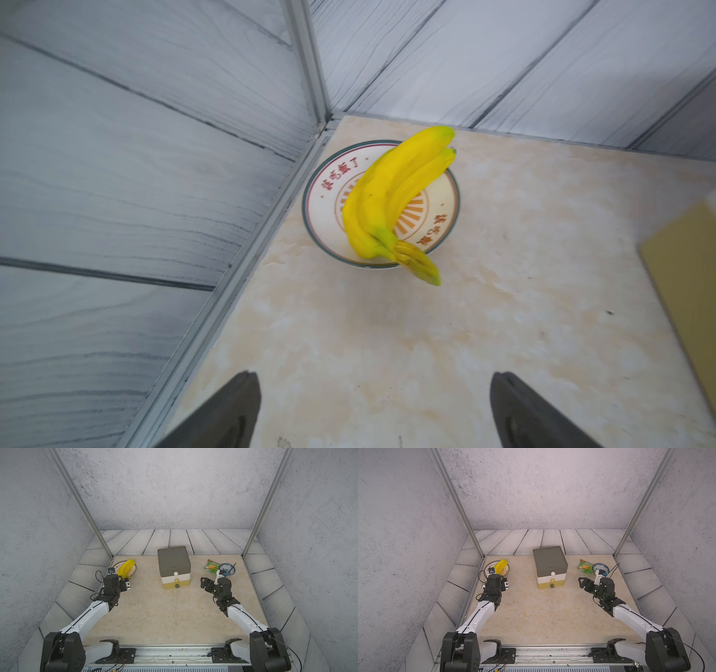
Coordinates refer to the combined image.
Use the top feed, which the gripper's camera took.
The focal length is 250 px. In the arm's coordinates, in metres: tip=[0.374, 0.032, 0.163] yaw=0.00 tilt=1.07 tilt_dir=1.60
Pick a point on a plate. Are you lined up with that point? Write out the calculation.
Plate: at (315, 194)
Spot straight below the gripper: (376, 403)
Error right in the image ≈ -0.075 m
Error up in the image ≈ 0.222 m
Image right, in the arm's axes = (cos(yaw), sin(yaw)) = (cos(0.00), sin(0.00)) = (1.000, 0.000)
Image up, in the arm's axes = (-sin(yaw), cos(yaw)) = (0.000, 1.000)
Move = error right * image right + error up * image up = -0.075 * (1.000, 0.000) + 0.222 * (0.000, 1.000) = (-0.075, 0.222) m
Goal = tip + move = (0.374, 0.032) + (-0.075, 0.222) = (0.299, 0.254) m
Distance to move = sqrt((-0.075)^2 + 0.222^2) = 0.234 m
Lined up (within 0.02 m)? 0.234 >= 0.02, so no
